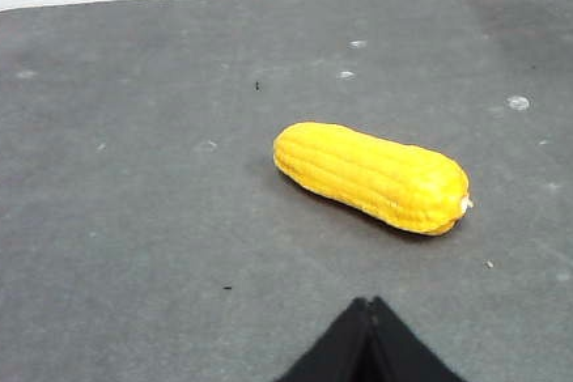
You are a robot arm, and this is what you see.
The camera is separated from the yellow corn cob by 0.30 meters.
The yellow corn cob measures 0.04 meters across.
